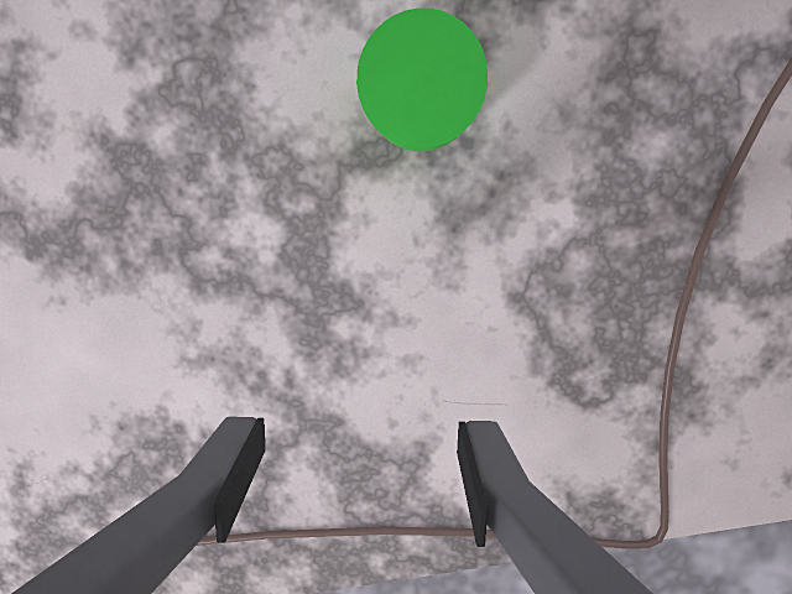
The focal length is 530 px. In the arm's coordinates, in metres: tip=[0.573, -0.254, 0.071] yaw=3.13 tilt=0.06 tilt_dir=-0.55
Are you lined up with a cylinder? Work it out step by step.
Cylinder: pixel (422, 78)
Where the gripper would land: (381, 344)
Error right in the picture ≈ 0.013 m
Error up in the picture ≈ 0.091 m
Picture right, in the arm's axes = (cos(yaw), sin(yaw)) = (cos(3.13), sin(3.13)) = (-1.000, 0.012)
Picture up, in the arm's axes = (-sin(yaw), cos(yaw)) = (-0.012, -1.000)
Move = error right × picture right + error up × picture up = 0.013 × (-1.000, 0.012) + 0.091 × (-0.012, -1.000) = (-0.014, -0.091) m
Target = tip + move = (0.573, -0.254) + (-0.014, -0.091) = (0.559, -0.345) m
Length of the move = √((-0.014)² + (-0.091)²) = 0.092 m
Lined up (within 0.02 m)? 0.092 ≥ 0.02, so no
